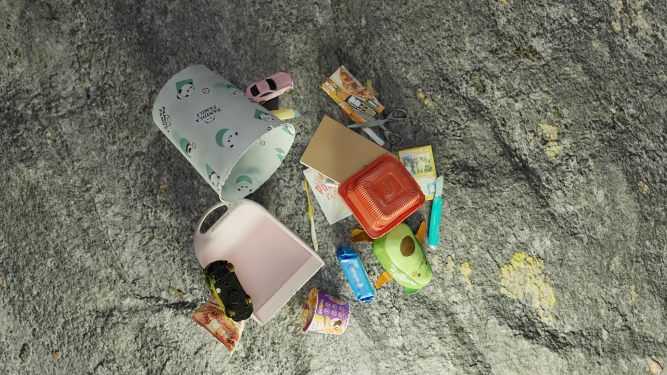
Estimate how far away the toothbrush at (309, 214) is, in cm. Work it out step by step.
Edge pixels: (304, 179), (317, 251)
Actual size parallel to the image plane: about 18.9 cm
Size in pixels = sqrt((317 - 304)^2 + (251 - 179)^2) = 73 px
Focal length: about 480 px
Distance = focal length * actual size / size in pixels = 480 * 18.9 / 73 = 124.3 cm
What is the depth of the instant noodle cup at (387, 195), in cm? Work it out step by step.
Edge pixels: (352, 214), (410, 173)
Actual size parallel to the image plane: about 17.1 cm
Size in pixels = sqrt((410 - 352)^2 + (214 - 173)^2) = 71 px
Distance = focal length * actual size / size in pixels = 480 * 17.1 / 71 = 115.6 cm
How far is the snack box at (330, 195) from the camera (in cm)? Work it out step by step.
Edge pixels: (308, 167), (337, 222)
Actual size parallel to the image plane: about 15.8 cm
Size in pixels = sqrt((337 - 308)^2 + (222 - 167)^2) = 62 px
Distance = focal length * actual size / size in pixels = 480 * 15.8 / 62 = 122.3 cm
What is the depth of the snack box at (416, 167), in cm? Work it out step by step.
Edge pixels: (416, 147), (426, 200)
Actual size parallel to the image plane: about 13.9 cm
Size in pixels = sqrt((426 - 416)^2 + (200 - 147)^2) = 54 px
Distance = focal length * actual size / size in pixels = 480 * 13.9 / 54 = 123.6 cm
